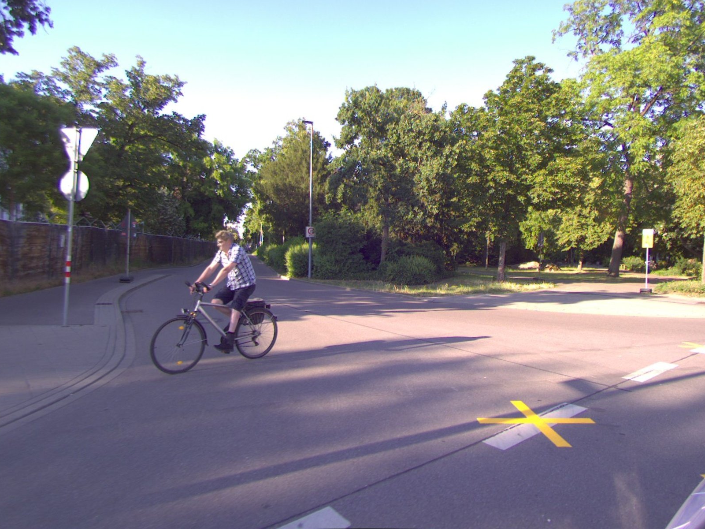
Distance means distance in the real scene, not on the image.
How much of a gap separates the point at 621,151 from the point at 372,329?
87.1 ft

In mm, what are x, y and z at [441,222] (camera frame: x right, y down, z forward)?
(5821, -2601, 28163)

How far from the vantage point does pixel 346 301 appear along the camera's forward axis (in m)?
14.0

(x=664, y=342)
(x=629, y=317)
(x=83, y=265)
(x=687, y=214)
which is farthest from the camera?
(x=687, y=214)

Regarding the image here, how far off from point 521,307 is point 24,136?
1824 centimetres

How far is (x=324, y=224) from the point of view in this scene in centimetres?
2463

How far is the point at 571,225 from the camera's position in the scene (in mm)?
42933

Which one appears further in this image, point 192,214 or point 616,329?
point 192,214

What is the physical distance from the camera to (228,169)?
59.8 metres

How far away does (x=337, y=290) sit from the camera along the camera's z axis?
18525 millimetres

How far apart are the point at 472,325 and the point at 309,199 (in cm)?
2788

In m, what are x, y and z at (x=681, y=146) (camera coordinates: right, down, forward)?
(15.20, -5.25, 19.57)

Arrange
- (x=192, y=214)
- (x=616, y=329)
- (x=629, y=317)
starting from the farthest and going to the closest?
(x=192, y=214), (x=629, y=317), (x=616, y=329)

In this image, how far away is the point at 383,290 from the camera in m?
17.8

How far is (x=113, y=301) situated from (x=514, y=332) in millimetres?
10345

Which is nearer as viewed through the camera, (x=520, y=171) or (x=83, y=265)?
(x=83, y=265)

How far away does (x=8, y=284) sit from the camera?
521 inches

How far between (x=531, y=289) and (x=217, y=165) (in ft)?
155

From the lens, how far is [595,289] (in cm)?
1971

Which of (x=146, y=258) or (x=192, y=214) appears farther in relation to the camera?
(x=192, y=214)

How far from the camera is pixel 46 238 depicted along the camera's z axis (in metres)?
15.9

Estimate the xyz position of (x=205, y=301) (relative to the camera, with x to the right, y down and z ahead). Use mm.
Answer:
(-1940, 470, 5896)

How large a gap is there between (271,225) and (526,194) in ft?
82.9
